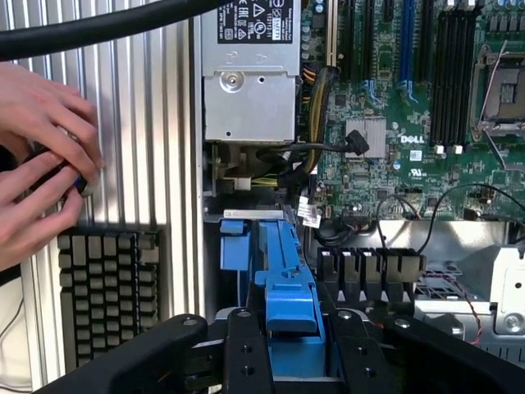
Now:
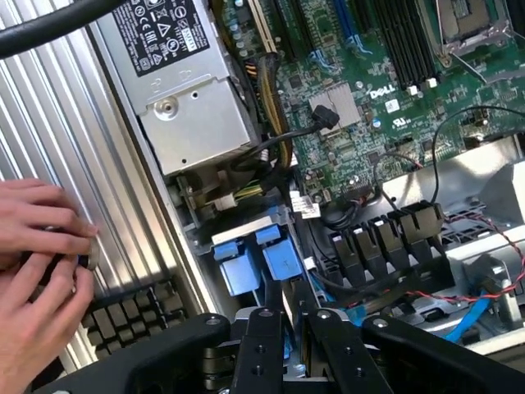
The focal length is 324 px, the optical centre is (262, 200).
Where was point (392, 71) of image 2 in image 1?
[428, 125]
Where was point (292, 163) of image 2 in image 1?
[312, 172]
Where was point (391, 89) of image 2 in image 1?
[421, 140]
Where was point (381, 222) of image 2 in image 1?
[370, 253]
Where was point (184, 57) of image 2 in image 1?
[266, 42]
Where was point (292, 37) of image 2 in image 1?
[354, 59]
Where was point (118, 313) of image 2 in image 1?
[96, 245]
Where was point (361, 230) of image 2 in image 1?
[349, 254]
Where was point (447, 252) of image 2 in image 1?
[416, 301]
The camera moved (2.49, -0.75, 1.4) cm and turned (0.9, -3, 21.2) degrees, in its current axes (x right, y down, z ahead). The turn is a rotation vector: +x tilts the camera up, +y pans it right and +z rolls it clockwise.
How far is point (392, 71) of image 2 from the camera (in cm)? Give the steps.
Same point in image 1: (428, 125)
Lens distortion: small
With the camera's turn undone = (428, 125) rotated by (-0.9, 3, -21.2) degrees = (410, 69)
Parallax in x = 410 − 392 = 18 px
Pixels from centre = 410 − 262 = 148 px
Depth = (focal length × move right − pixels from centre × move ahead) ÷ parallax = (324 × 2.49 − 148 × 1.4) ÷ 18 = (806.76 − 207.2) ÷ 18 = 599.56 ÷ 18 = 33.3 cm
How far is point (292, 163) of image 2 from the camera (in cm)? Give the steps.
Same point in image 1: (312, 172)
Lens distortion: small
With the camera's turn undone = (312, 172) rotated by (-0.9, 3, -21.2) degrees = (316, 157)
Parallax in x = 316 − 292 = 24 px
Pixels from centre = 316 − 262 = 54 px
Depth = (focal length × move right − pixels from centre × move ahead) ÷ parallax = (324 × 2.49 − 54 × 1.4) ÷ 24 = (806.76 − 75.6) ÷ 24 = 731.16 ÷ 24 = 30.5 cm
